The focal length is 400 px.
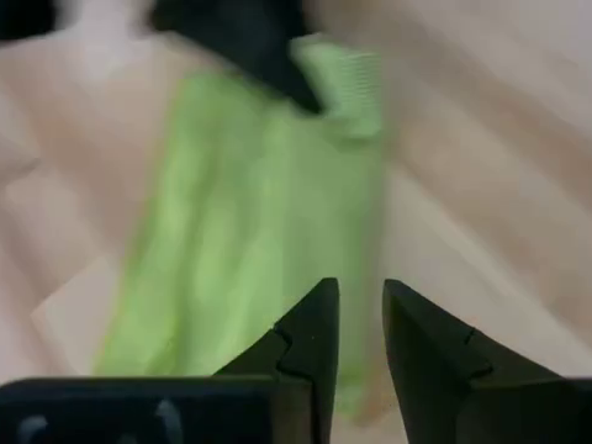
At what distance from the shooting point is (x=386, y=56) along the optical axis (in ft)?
0.69

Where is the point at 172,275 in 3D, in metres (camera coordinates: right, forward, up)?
(-0.057, 0.190, -0.025)

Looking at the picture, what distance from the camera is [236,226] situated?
0.629 ft

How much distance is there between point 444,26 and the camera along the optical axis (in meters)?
0.21

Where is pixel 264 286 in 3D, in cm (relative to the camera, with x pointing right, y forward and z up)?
(-1.4, 17.9, -2.9)

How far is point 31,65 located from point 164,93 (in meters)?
0.10

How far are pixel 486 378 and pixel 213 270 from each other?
0.15 m

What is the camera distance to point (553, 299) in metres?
0.16

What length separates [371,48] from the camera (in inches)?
8.36

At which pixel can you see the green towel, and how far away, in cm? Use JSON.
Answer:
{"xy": [236, 247], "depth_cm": 18.8}

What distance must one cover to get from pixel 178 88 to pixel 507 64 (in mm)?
175

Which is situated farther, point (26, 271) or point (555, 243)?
point (26, 271)

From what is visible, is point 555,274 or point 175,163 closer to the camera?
point 555,274

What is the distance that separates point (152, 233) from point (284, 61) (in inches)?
4.03

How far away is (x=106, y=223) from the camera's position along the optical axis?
20.9 cm

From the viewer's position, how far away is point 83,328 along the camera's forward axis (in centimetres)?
19.3

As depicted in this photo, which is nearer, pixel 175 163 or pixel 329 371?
pixel 329 371

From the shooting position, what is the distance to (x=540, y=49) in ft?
0.63
